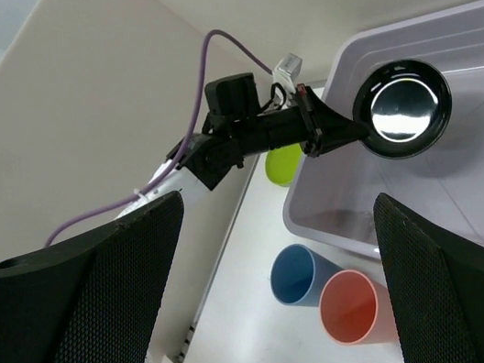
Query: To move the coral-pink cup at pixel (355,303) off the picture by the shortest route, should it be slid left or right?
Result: right
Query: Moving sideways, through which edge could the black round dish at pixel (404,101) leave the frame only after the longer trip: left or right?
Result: left
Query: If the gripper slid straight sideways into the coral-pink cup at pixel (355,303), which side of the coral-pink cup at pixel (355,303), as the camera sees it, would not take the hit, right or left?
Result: right
